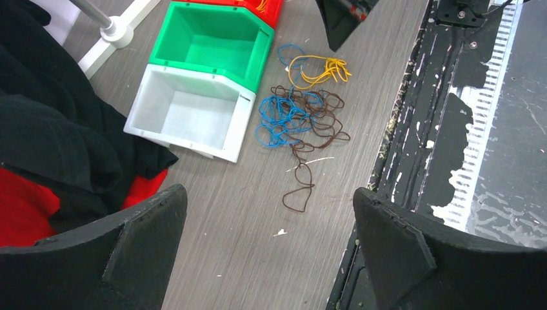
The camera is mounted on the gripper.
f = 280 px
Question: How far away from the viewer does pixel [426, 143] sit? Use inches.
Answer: 16.6

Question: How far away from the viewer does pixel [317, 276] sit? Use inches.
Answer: 16.3

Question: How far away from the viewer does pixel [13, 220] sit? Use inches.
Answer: 15.7

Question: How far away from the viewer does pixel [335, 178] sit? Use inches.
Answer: 17.3

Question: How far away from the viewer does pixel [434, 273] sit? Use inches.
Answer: 2.9

